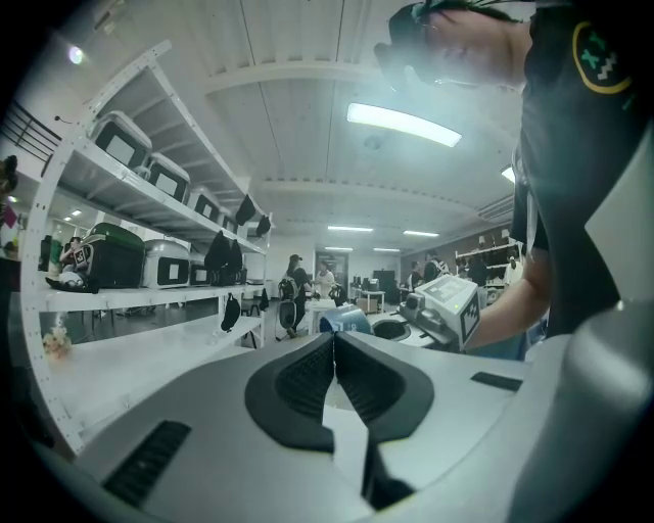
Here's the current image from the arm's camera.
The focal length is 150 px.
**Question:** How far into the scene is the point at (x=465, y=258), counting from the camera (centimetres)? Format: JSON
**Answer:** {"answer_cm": 355}

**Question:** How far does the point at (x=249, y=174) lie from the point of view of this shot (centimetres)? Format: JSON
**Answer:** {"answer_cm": 205}

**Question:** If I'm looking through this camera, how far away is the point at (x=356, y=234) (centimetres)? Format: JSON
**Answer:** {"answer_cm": 502}

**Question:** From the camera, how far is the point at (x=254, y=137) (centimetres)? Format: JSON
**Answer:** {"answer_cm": 158}

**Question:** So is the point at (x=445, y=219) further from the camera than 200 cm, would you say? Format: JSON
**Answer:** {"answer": true}

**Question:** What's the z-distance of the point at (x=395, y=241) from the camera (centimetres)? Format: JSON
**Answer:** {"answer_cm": 502}

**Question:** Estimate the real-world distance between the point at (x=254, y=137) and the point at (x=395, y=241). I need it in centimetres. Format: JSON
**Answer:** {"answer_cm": 483}

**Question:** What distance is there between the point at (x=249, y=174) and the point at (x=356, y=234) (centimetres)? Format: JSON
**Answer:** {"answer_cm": 368}

